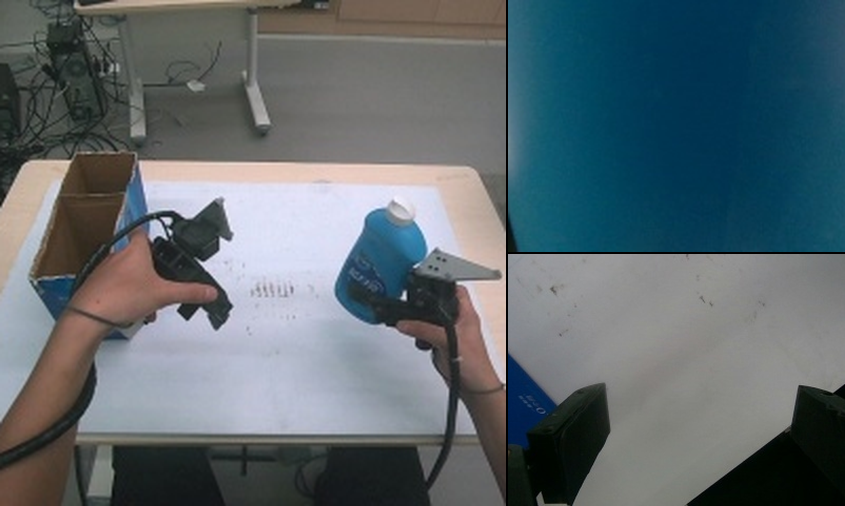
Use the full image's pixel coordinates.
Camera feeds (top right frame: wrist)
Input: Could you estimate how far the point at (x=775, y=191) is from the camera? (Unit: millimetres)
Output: Maybe 53 millimetres.
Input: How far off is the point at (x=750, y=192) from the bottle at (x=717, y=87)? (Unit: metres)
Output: Looks like 0.016 metres.
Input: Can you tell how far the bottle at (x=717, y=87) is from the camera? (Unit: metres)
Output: The bottle at (x=717, y=87) sits about 0.045 metres away.
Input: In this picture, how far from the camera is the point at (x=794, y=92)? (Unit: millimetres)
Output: Close to 47 millimetres.
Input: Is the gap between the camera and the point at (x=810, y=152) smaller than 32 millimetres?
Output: no
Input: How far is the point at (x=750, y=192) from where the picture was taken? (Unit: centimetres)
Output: I'd estimate 5.3 centimetres.
